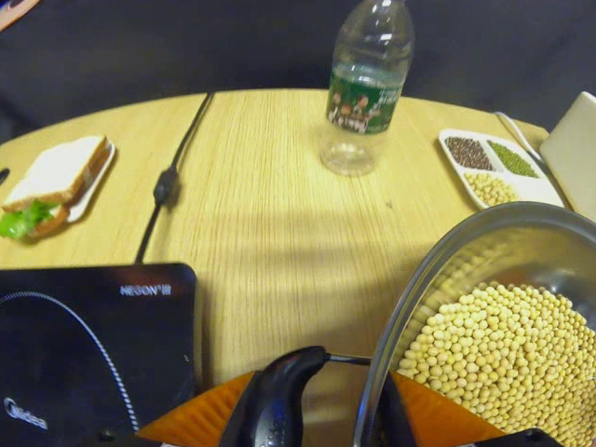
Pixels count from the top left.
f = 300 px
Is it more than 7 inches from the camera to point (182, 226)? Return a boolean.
true
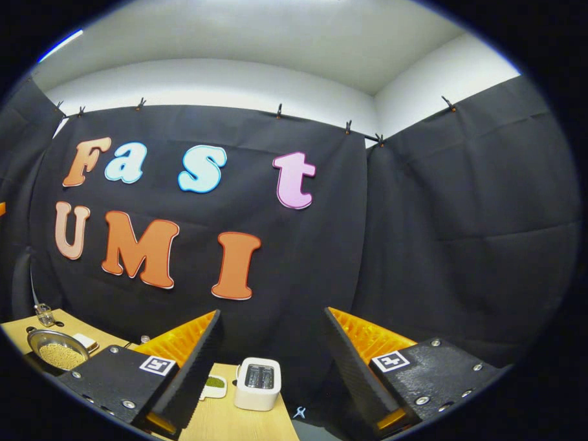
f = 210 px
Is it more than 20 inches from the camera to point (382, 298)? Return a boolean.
true
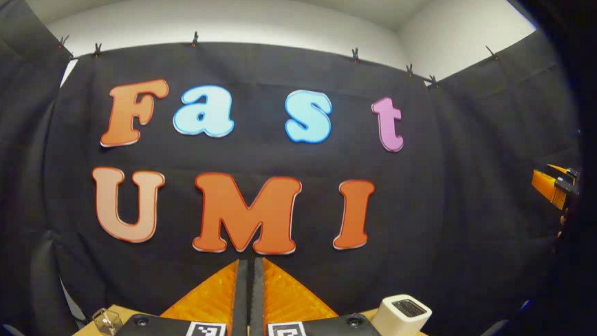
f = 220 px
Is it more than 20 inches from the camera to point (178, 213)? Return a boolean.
false
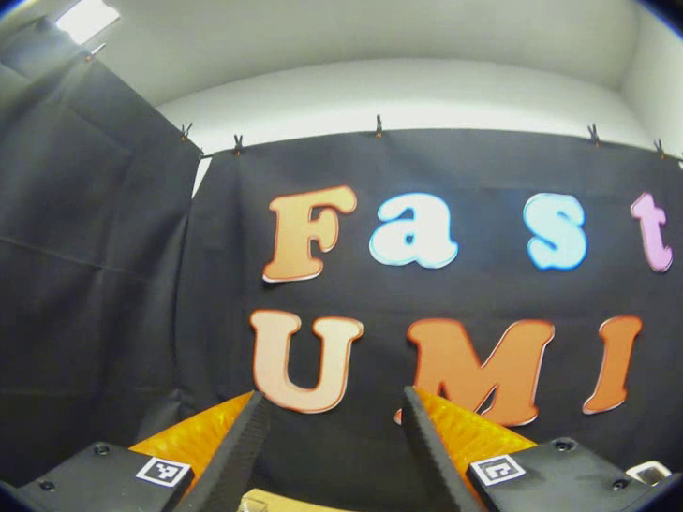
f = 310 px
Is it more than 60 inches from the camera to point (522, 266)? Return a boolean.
false
